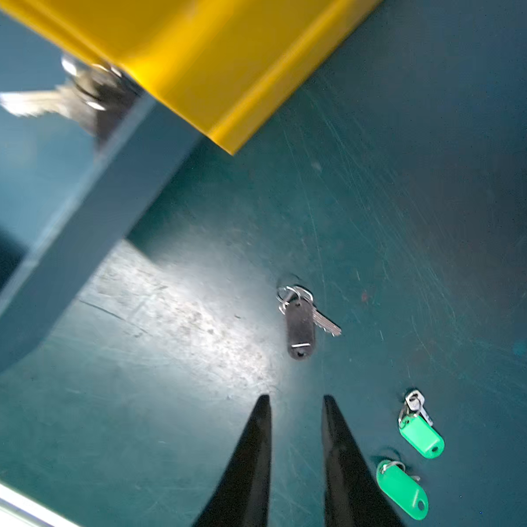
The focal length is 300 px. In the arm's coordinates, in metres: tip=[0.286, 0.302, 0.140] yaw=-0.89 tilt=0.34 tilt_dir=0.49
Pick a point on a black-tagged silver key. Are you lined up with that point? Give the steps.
Black-tagged silver key: at (300, 308)
Going straight down, the gripper lands at: (277, 299)
Error right in the picture ≈ 0.018 m
Error up in the picture ≈ -0.007 m
Picture right, in the arm's axes = (cos(yaw), sin(yaw)) = (cos(-0.89), sin(-0.89)) = (0.629, -0.777)
Picture up, in the arm's axes = (-sin(yaw), cos(yaw)) = (0.777, 0.629)
Move = error right × picture right + error up × picture up = 0.018 × (0.629, -0.777) + (-0.007) × (0.777, 0.629) = (0.006, -0.018) m
Target = tip + move = (0.286, 0.302) + (0.006, -0.018) = (0.292, 0.284) m
Length of the move = √(0.006² + (-0.018)²) = 0.019 m
Lined up (within 0.02 m)? 0.019 < 0.02, so yes
